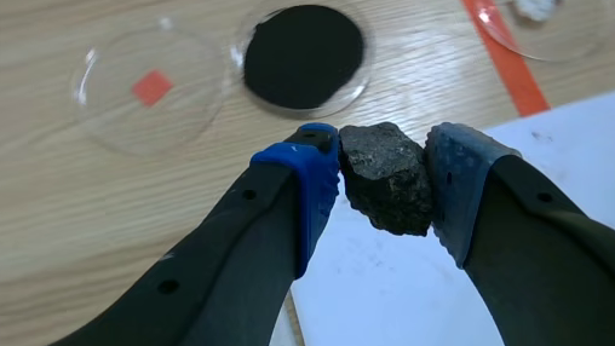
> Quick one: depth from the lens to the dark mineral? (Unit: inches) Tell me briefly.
5.4 inches.
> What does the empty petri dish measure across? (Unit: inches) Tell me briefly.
That'd be about 3.8 inches.
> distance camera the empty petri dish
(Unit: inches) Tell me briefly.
Around 11.8 inches.
